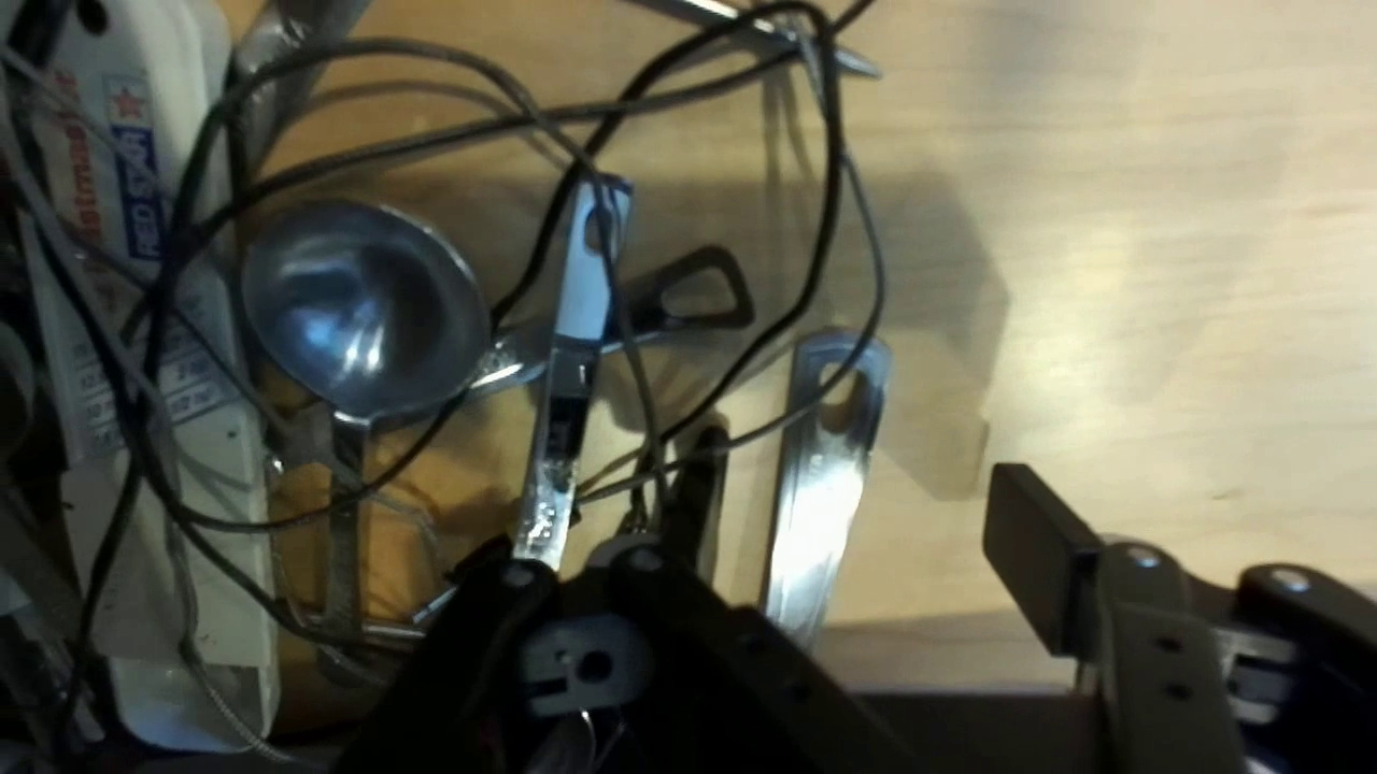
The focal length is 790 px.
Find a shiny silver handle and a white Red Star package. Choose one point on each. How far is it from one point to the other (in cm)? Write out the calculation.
Shiny silver handle: pixel (821, 474), depth ≈ 17.7 cm
White Red Star package: pixel (161, 356), depth ≈ 14.8 cm
Offset in the image plane ≈ 13.1 cm
Depth offset = 17.7 − 14.8 = 2.9 cm
Straight-line distance = √(offset in the image plane² + depth offset²) = √(13.1² + 2.9²) = 13.4 cm
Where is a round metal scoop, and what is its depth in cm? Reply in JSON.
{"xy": [366, 306], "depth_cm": 14.9}
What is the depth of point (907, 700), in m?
0.09
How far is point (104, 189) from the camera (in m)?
0.14
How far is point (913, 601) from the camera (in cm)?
19.3
